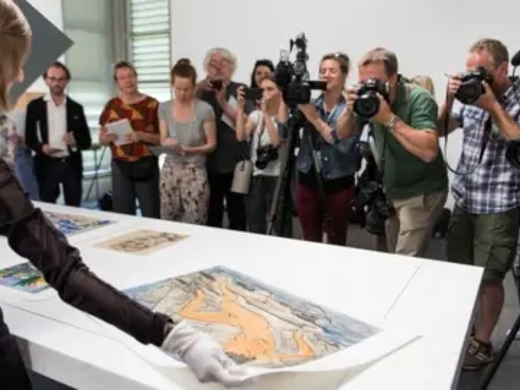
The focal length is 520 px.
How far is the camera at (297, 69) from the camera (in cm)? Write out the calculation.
Opposite edges: (285, 50), (308, 102)
True size ≈ 22.3 cm
Size in pixels = √((308 − 285)² + (102 − 50)²) = 57 px
Distance = focal length × true size ÷ size in pixels = 520 × 22.3 ÷ 57 = 203.4 cm
